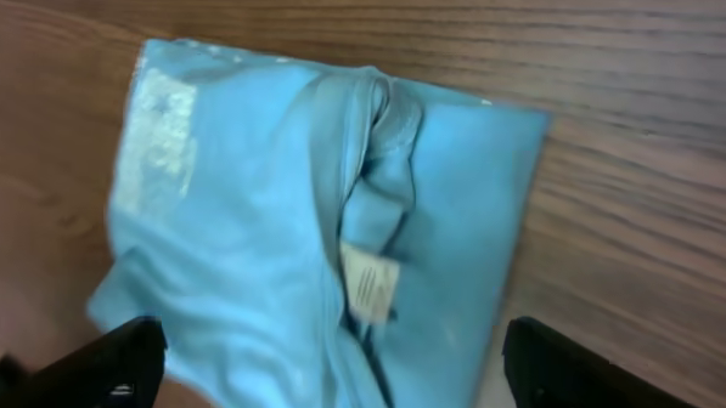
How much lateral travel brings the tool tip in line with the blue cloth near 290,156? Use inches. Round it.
left: 1 inch
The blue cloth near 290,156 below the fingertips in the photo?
no
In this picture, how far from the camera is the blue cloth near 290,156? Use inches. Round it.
8 inches
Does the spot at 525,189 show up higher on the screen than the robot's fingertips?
yes
